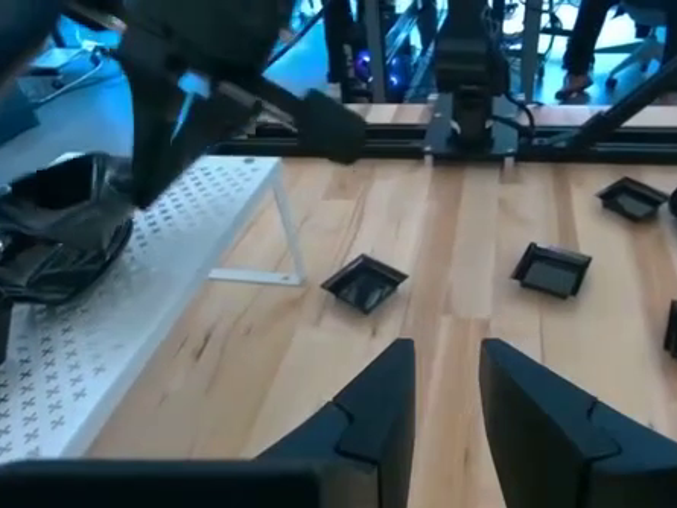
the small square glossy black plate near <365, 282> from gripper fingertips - 38 cm.
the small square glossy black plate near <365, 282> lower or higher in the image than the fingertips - Higher.
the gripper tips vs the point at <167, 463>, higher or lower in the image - Higher.
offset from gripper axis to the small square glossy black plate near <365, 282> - Left by 5 cm and down by 11 cm.
